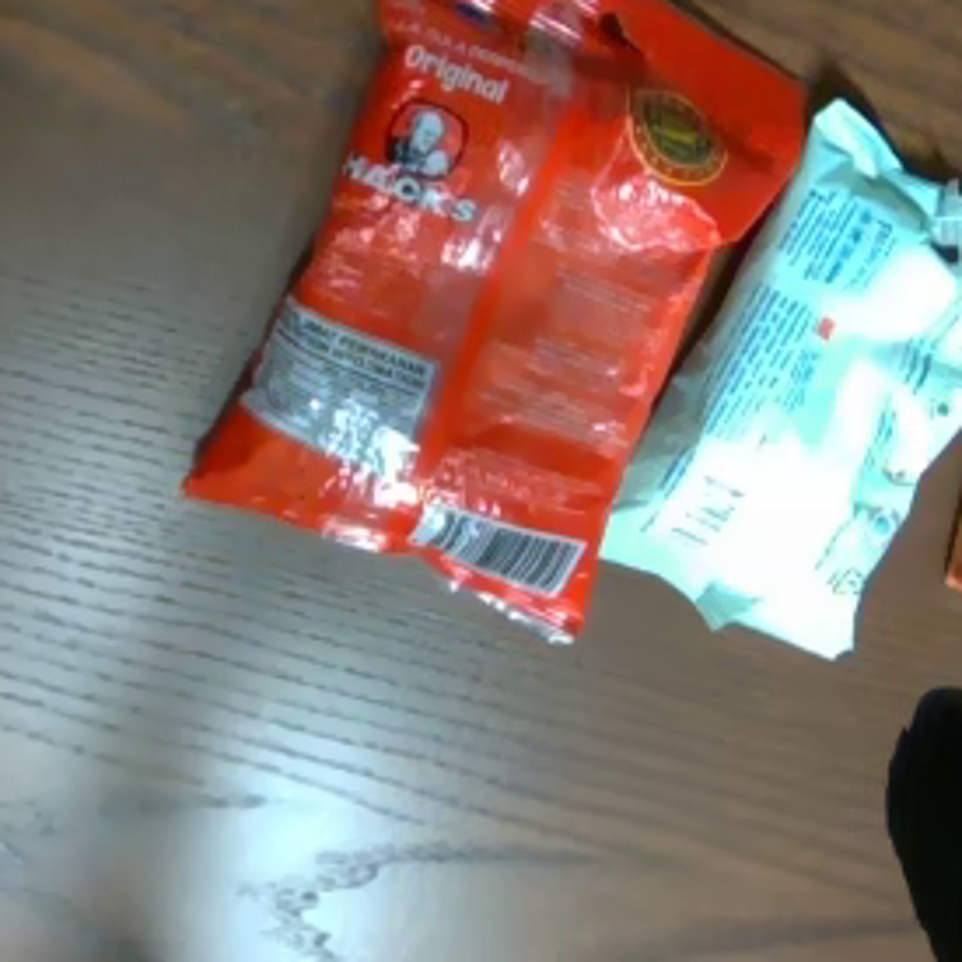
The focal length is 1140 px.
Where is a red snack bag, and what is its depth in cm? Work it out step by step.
Pixel: (571, 155)
Endpoints: (337, 183), (687, 316)
Apparent size = sqrt((687 - 337)^2 + (316 - 183)^2) = 374 px
Real size: about 8.9 cm
Depth = focal length * real size / apparent size = 1140 * 8.9 / 374 = 27.1 cm
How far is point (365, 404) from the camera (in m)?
0.27
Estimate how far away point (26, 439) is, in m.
0.30
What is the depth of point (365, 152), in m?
0.26
